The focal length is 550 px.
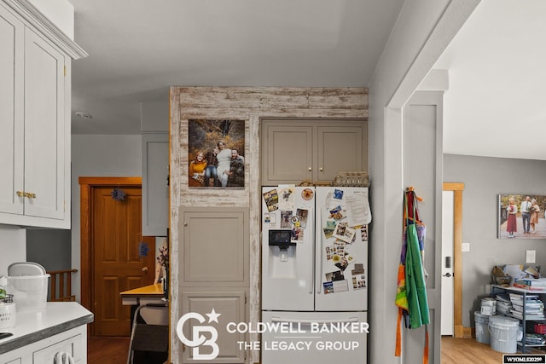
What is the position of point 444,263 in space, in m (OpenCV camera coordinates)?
(2.34, 1.11, 7.46)

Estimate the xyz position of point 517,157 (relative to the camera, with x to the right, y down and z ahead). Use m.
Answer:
(3.36, -0.34, 7.54)

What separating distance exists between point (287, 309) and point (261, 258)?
526 mm

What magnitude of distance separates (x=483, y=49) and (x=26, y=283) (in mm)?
3013

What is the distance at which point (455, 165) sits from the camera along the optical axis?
7.58 meters

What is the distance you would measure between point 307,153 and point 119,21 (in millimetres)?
2160

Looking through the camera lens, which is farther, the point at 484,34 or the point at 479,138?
the point at 479,138

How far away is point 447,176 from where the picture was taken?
7.54 m

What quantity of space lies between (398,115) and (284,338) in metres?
2.03

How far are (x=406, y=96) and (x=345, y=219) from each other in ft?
4.30

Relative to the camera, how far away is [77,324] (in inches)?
105

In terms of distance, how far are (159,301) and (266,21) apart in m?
3.09

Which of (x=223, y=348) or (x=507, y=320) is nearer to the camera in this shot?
(x=223, y=348)

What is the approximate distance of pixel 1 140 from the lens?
7.72 feet

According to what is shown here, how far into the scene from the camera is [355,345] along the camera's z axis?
447 cm

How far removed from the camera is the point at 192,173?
4848mm

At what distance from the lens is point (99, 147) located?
7152 mm

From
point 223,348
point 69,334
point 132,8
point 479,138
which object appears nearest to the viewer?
point 69,334

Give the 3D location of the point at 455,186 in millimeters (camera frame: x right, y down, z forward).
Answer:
(2488, 58, 7496)

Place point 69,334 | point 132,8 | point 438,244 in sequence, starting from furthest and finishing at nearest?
point 438,244, point 132,8, point 69,334

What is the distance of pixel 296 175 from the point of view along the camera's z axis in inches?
194

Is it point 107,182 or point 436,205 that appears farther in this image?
point 107,182

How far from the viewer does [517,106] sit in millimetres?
4840
